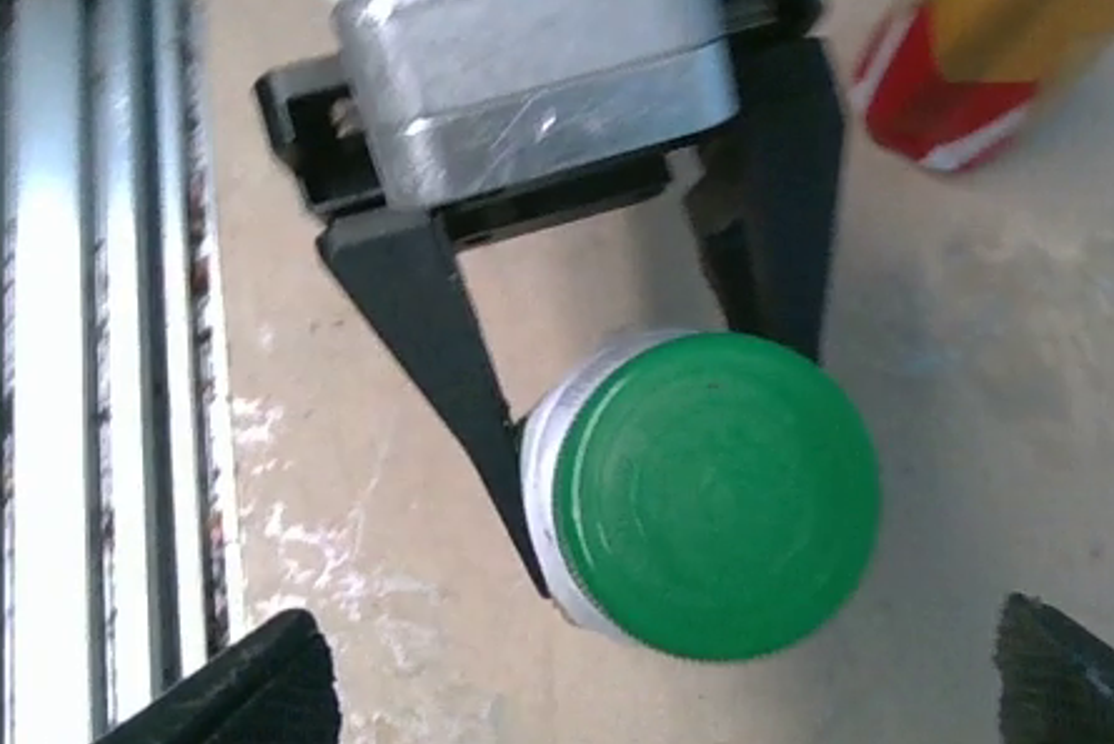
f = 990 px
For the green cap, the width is 4 centimeters.
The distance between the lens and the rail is 34 centimeters.
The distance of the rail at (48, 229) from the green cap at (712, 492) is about 32 centimeters.
